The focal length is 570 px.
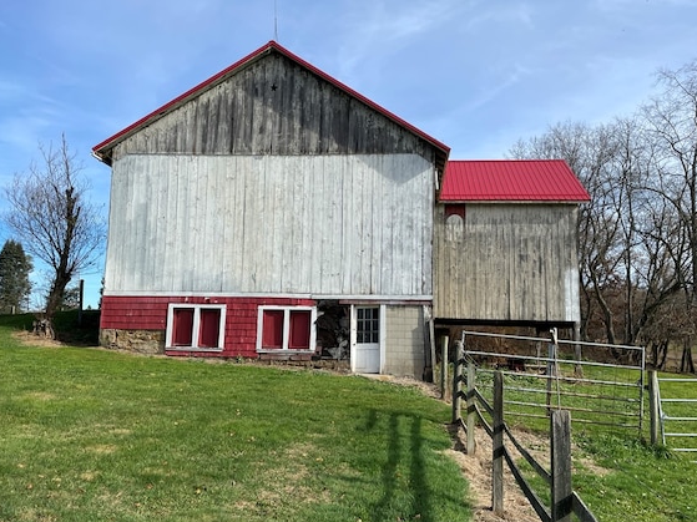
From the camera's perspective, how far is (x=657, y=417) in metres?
10.3

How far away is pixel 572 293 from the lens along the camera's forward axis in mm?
18930

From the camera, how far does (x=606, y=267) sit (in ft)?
120

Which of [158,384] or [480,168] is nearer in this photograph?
[158,384]

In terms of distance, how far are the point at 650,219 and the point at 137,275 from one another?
31.7 meters

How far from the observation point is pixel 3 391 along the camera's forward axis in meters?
10.3

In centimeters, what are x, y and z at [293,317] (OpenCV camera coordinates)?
(-173, 177, 1792)

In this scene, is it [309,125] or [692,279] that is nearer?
[309,125]

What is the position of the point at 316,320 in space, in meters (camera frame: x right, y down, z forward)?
(-1.01, 1.87, 17.74)

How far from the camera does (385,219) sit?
58.4ft

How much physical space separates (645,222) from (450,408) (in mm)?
30042

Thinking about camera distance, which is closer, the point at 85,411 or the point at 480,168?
the point at 85,411

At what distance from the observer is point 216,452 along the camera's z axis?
7.22m

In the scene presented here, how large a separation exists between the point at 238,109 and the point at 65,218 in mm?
9151

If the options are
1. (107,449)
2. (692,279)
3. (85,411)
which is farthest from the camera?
(692,279)

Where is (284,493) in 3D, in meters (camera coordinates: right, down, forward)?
(-0.66, 2.44, 5.94)

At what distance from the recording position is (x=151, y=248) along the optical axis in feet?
60.4

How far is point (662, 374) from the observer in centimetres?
2822

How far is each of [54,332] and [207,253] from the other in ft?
25.5

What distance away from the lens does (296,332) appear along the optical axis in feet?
58.5

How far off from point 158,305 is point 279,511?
13992 millimetres

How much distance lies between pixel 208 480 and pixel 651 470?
22.2 ft

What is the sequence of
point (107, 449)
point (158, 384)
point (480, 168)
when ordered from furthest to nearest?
point (480, 168), point (158, 384), point (107, 449)
